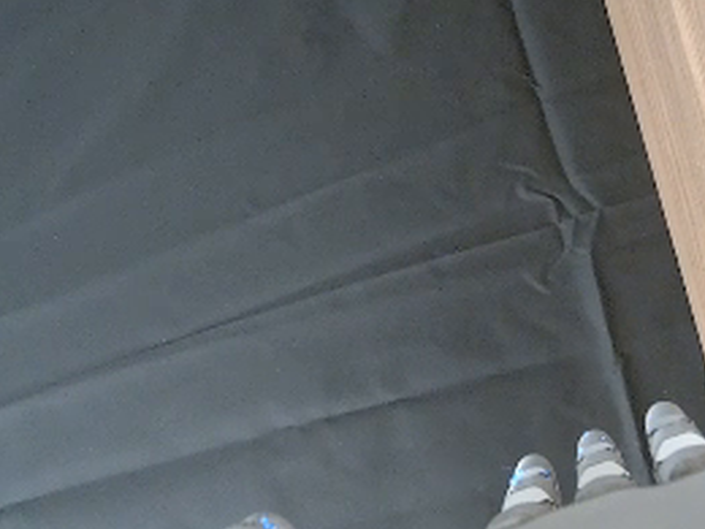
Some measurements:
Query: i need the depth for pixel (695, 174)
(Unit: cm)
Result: Approximately 36.9 cm.
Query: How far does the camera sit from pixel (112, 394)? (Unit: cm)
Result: Roughly 59.4 cm.
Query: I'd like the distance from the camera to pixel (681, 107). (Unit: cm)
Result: The camera is 36.9 cm from pixel (681, 107).
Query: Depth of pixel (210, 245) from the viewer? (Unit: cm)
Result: It's roughly 60.6 cm from the lens.
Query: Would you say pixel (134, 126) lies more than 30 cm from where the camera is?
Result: Yes
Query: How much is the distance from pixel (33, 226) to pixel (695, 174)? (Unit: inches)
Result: About 23.8 in, straight-line.
